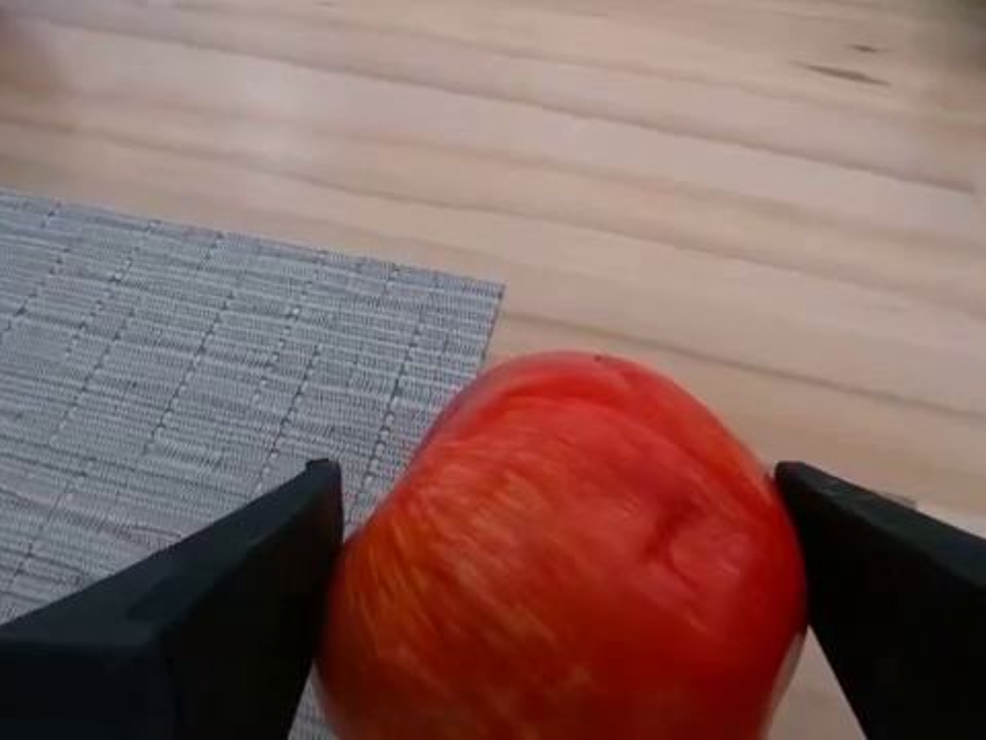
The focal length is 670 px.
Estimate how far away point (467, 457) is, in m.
0.087
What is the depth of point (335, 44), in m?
0.249
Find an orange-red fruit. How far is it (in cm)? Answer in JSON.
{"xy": [565, 603], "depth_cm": 7.4}
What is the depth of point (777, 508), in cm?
9.0
